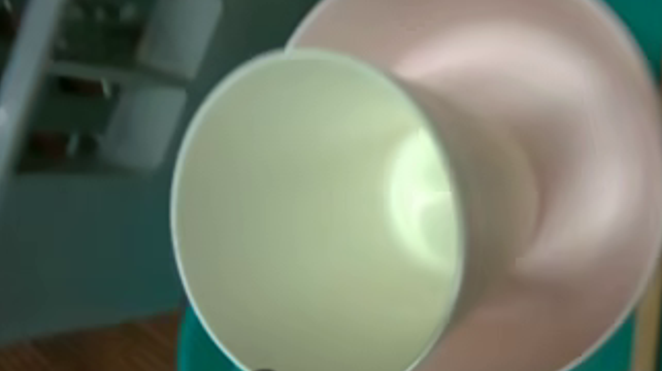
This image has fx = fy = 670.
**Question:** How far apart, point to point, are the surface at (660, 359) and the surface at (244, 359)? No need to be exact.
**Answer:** 123mm

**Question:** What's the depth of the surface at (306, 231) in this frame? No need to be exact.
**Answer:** 183mm

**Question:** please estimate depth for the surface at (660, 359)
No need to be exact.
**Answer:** 189mm

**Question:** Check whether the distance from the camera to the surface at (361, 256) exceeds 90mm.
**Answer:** Yep

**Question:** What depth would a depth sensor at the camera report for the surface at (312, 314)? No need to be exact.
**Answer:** 170mm

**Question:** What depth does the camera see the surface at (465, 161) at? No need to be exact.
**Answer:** 136mm

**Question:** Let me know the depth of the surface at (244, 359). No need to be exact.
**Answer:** 153mm

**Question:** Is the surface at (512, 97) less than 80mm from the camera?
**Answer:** Nope

